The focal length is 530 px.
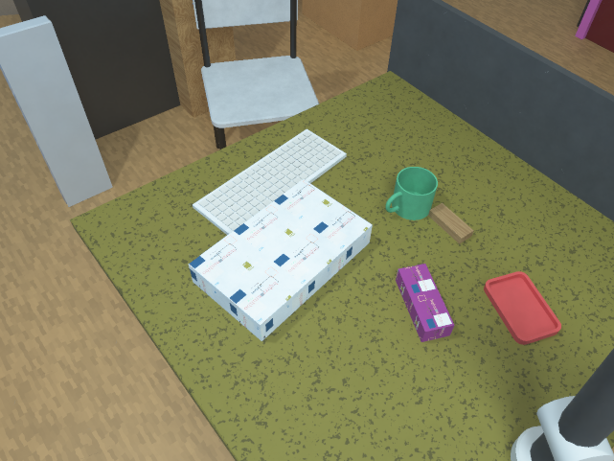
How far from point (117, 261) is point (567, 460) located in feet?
2.794

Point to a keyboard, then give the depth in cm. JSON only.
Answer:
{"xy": [268, 180], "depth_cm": 120.5}

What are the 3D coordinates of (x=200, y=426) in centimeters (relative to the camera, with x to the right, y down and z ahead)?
(-35.2, 64.8, 179.5)

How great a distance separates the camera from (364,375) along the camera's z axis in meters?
0.925

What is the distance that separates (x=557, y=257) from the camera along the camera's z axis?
1.098 m

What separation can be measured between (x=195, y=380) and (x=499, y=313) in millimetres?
570

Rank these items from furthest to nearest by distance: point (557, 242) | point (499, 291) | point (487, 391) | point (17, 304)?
point (17, 304) > point (557, 242) > point (499, 291) > point (487, 391)

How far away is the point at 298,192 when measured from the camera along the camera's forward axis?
112.5cm

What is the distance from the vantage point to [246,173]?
1.219 m

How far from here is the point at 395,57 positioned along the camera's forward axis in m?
1.486

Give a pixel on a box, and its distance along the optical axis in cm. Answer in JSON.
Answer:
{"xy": [280, 257], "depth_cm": 101.4}

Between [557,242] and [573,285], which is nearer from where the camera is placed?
[573,285]

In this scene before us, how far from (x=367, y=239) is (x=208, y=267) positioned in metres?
0.324

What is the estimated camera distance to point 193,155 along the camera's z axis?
8.675 ft

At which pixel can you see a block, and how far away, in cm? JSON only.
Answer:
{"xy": [450, 223], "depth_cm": 112.7}

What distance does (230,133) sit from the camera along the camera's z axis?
9.043ft

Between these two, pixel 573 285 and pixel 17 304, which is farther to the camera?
pixel 17 304

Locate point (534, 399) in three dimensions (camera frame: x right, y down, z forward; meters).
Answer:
(0.392, 0.290, 0.899)

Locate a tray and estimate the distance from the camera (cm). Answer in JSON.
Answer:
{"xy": [522, 308], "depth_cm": 101.3}

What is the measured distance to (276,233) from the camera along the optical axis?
105.2cm

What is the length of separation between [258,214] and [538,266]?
0.588 meters
